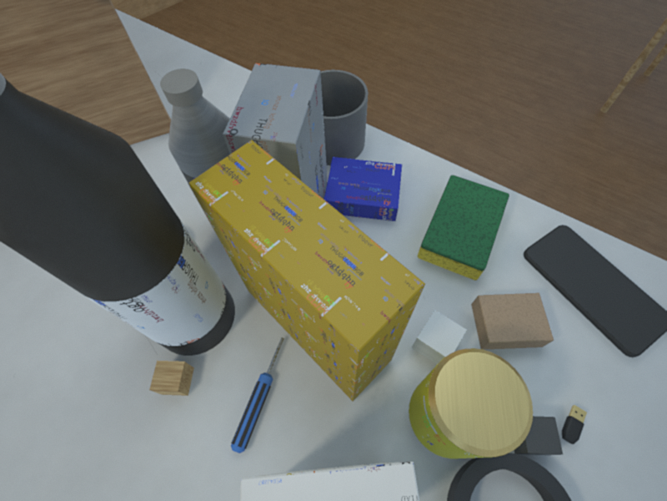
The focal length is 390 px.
- At what distance from the camera does the sponge at <463, 227> appear?
1) 44.0 centimeters
2) 27.5 centimeters
- 1
- At what distance from the camera does the box at <511, 321> appear?
1) 25.3 centimeters
2) 59.8 centimeters
3) 91.7 centimeters
4) 38.9 centimeters
- 4
- At what distance from the camera does point <431, 435> appear?
1) 30.6 centimeters
2) 17.4 centimeters
- 1
